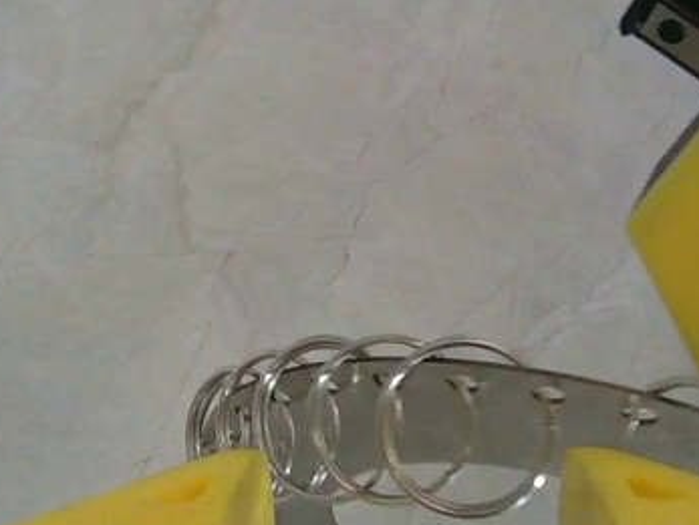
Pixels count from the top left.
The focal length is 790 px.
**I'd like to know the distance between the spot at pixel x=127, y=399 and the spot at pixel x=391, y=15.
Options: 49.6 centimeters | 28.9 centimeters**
28.9 centimeters

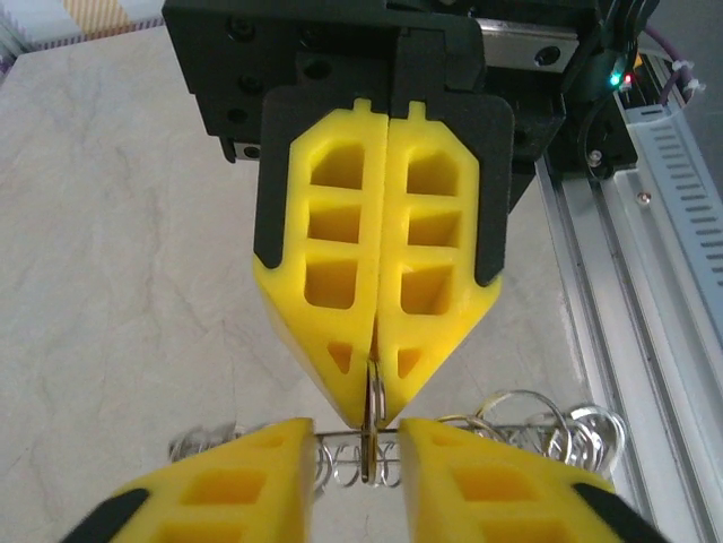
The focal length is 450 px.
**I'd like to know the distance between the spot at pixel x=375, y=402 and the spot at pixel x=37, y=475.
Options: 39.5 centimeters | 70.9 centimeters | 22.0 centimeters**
39.5 centimeters

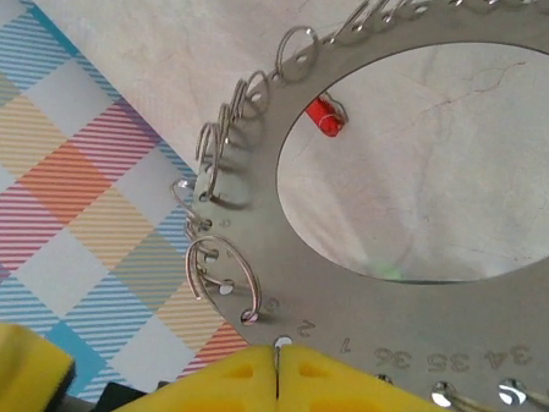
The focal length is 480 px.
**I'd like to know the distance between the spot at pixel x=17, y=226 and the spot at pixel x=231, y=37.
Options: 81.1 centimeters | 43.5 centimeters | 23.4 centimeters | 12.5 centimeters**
43.5 centimeters

